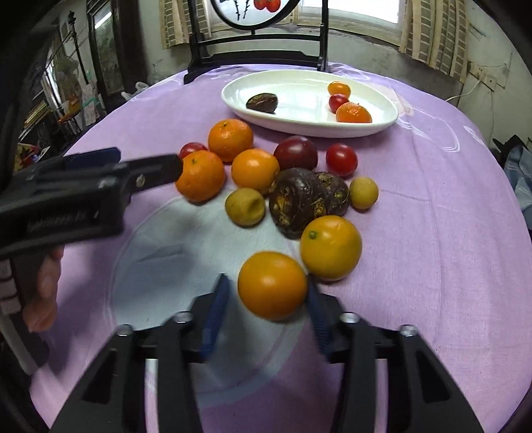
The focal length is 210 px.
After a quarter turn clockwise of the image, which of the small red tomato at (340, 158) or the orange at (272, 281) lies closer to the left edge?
the orange
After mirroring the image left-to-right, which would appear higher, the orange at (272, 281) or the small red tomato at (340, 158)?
the small red tomato
